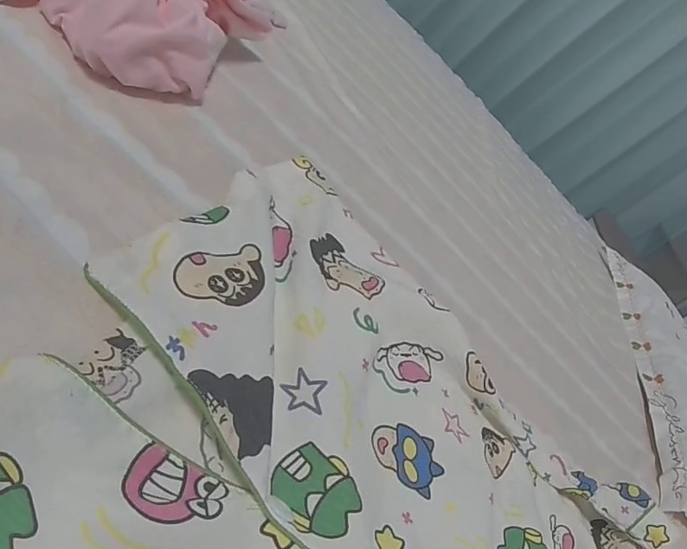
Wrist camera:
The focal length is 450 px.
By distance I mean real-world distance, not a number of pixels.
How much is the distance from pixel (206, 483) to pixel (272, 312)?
0.095 metres

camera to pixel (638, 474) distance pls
0.472 metres

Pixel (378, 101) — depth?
0.595 metres

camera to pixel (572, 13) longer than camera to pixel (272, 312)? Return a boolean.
True

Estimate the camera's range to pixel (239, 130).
0.356 metres

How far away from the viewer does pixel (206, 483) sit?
0.179 metres

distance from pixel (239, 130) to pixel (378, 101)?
0.294 metres

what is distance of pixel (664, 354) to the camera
0.699 metres

